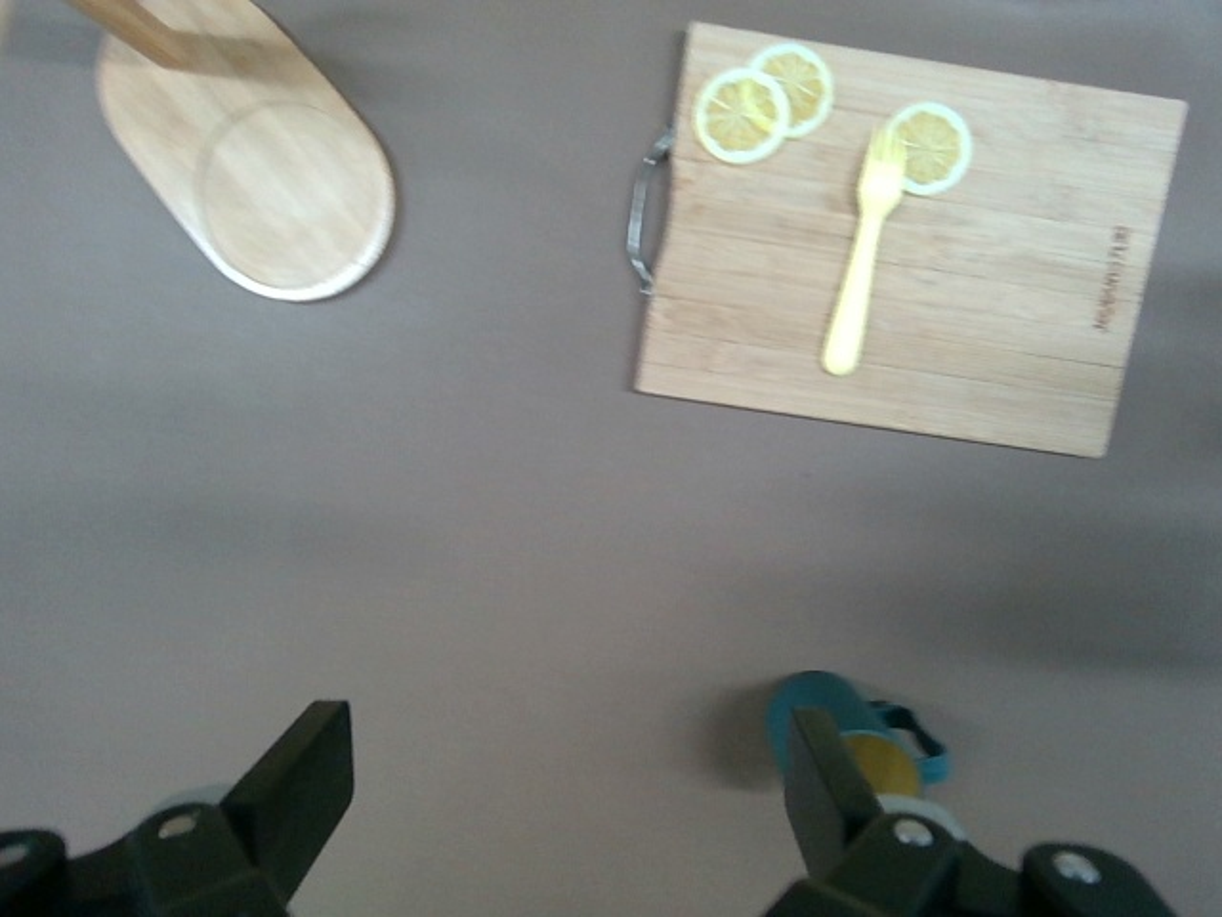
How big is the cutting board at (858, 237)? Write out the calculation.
Actual size: about 32.9 cm
Edge pixels: (666, 206), (1145, 284)
Size in pixels = sqrt((1145 - 666)^2 + (284 - 206)^2) = 485 px
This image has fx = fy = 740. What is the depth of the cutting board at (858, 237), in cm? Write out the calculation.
Depth = focal length * actual size / size in pixels = 740 * 32.9 / 485 = 50.2 cm
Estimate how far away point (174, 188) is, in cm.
48.6
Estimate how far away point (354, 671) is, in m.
0.541
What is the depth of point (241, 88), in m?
0.478
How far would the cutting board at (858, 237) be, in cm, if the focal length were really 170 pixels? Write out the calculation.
Depth = focal length * actual size / size in pixels = 170 * 32.9 / 485 = 11.5 cm
